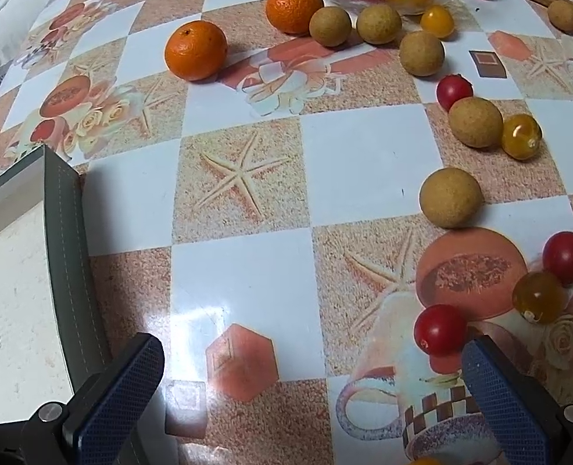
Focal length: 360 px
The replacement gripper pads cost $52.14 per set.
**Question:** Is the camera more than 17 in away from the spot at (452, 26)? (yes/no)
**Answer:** no

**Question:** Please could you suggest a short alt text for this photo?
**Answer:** Robot gripper above a patterned tabletop with scattered round objects

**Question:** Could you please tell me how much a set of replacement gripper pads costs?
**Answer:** A set of replacement gripper pads costs $52.14.

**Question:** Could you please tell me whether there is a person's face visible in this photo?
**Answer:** No, there isn't.

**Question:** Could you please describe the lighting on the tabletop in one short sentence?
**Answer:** The lighting is bright enough to see clearly, with a glossy glare on part of the surface.

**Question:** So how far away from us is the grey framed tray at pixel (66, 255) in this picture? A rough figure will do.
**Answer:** 6 in from the camera.

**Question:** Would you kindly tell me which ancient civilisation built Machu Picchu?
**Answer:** The Inca civilisation

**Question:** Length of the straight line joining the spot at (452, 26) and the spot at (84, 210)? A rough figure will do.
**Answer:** Roughly 10 in.

